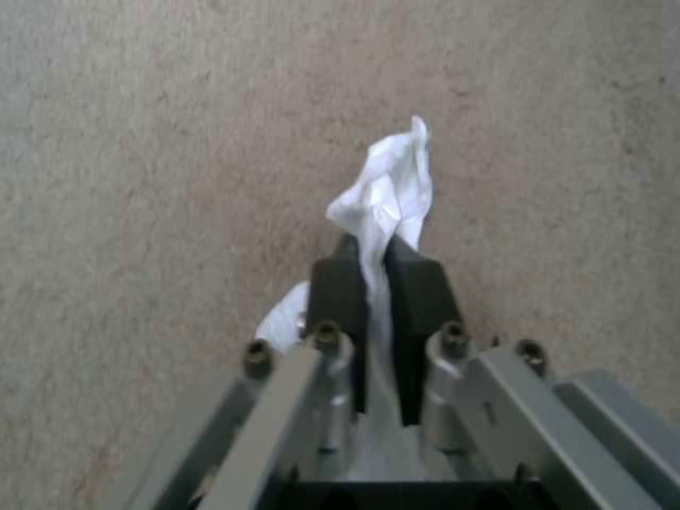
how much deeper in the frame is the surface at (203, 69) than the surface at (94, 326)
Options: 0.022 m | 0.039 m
0.022 m
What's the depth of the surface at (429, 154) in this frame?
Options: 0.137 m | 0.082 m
0.137 m
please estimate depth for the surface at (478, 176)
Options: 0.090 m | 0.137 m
0.137 m
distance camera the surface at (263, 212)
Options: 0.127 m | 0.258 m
0.127 m
